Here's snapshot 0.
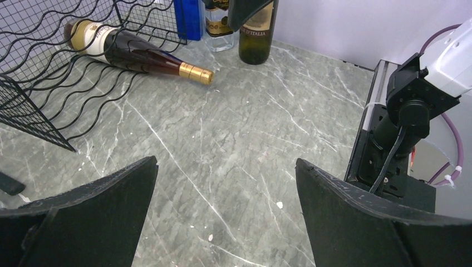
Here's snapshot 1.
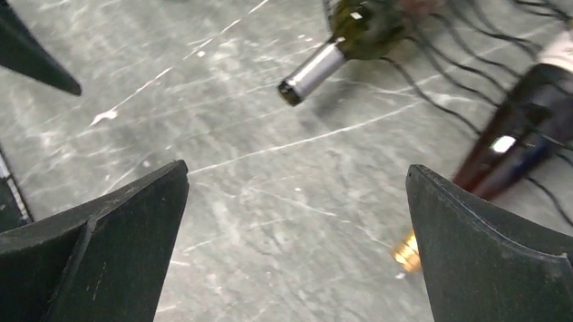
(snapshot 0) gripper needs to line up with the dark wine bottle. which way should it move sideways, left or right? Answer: left
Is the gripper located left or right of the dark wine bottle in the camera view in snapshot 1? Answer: left
